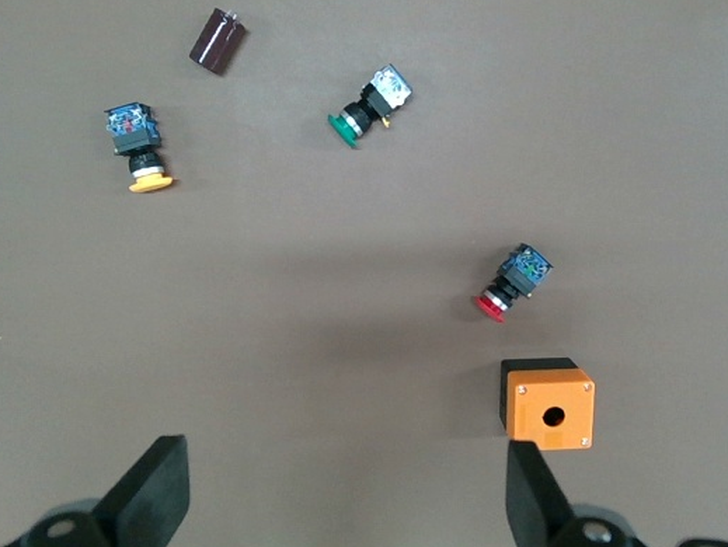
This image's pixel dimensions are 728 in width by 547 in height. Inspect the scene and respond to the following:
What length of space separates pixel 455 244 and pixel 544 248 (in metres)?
0.09

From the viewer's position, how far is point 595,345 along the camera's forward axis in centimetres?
57.1

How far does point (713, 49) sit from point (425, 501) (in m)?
0.56

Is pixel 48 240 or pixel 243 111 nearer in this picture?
pixel 243 111

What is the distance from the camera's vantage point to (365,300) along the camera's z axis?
56.5 centimetres

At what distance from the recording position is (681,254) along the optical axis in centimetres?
54.7

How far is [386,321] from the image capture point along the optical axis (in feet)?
1.87

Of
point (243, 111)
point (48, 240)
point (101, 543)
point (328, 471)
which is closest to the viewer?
point (101, 543)

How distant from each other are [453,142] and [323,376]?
27.8 cm

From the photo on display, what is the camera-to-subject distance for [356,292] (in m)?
0.56

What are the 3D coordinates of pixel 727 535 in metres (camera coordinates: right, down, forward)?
(0.423, 0.305, 0.619)

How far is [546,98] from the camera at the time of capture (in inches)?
20.26

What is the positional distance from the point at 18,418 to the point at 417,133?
20.49 inches

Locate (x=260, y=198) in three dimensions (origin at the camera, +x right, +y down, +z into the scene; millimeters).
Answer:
(-103, -75, 543)

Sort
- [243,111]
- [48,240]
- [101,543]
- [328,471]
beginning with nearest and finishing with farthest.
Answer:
[101,543], [243,111], [48,240], [328,471]

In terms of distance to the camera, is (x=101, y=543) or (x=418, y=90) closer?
(x=101, y=543)

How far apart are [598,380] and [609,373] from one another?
0.01 metres

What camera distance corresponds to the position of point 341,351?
1.897ft

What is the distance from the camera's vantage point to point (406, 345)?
0.57 m

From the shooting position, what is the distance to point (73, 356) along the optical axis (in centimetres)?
58.5

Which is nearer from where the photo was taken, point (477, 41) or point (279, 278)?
point (477, 41)

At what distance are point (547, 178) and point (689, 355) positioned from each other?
0.827 feet

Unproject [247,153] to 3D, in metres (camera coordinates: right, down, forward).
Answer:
(-0.114, -0.118, 0.533)
